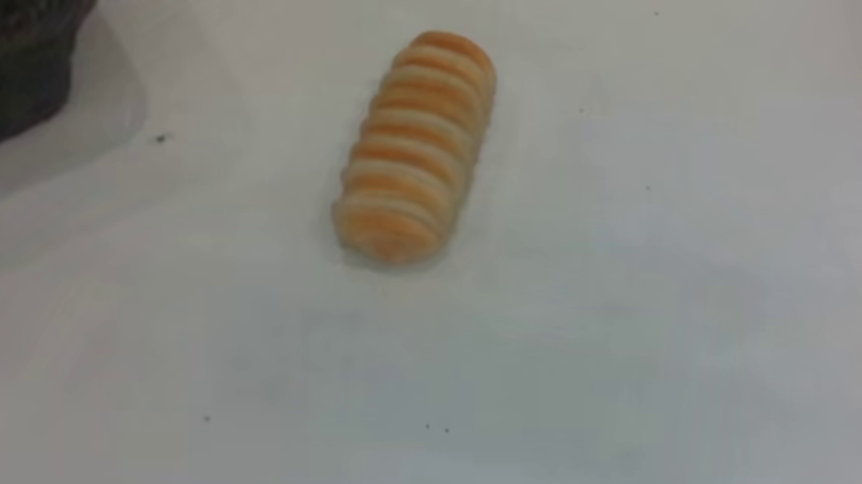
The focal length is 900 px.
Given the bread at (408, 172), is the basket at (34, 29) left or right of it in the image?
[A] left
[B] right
A
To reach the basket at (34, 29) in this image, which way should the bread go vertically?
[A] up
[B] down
A
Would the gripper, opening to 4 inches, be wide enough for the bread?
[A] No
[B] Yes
B
